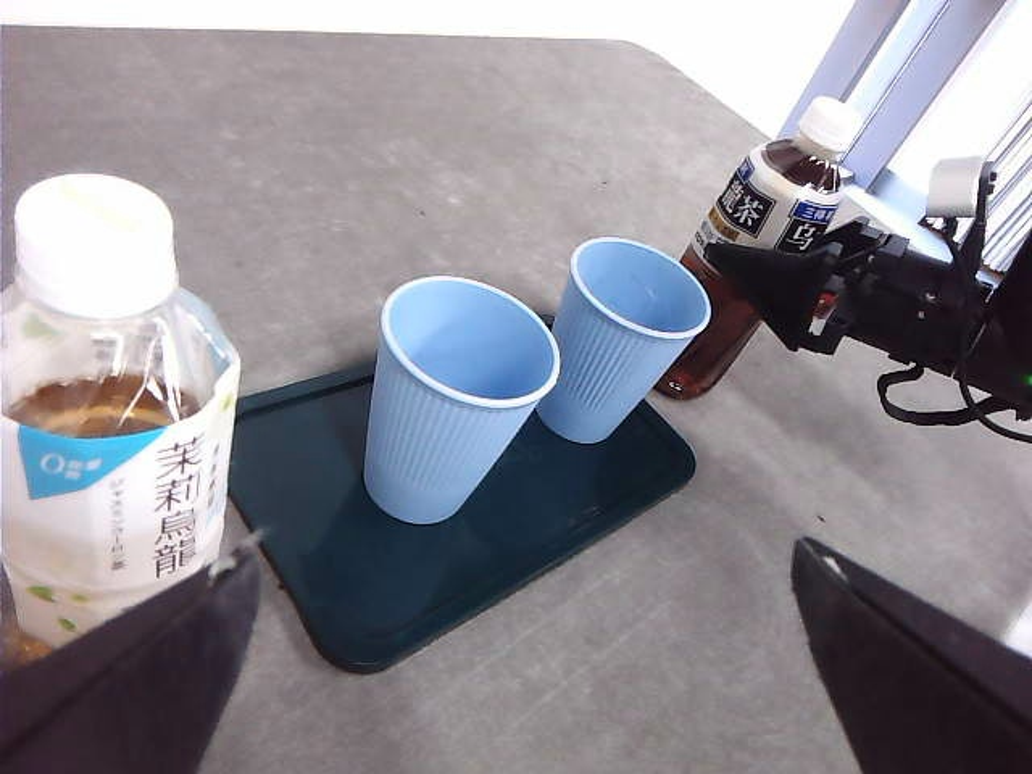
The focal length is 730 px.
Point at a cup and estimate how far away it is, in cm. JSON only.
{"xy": [615, 362], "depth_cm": 40.2}
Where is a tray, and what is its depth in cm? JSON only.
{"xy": [378, 584], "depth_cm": 35.0}
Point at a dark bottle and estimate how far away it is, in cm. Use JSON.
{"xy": [779, 200], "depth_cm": 41.6}
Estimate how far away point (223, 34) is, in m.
0.678
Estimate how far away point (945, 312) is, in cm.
38.9
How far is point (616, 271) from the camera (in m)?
0.440
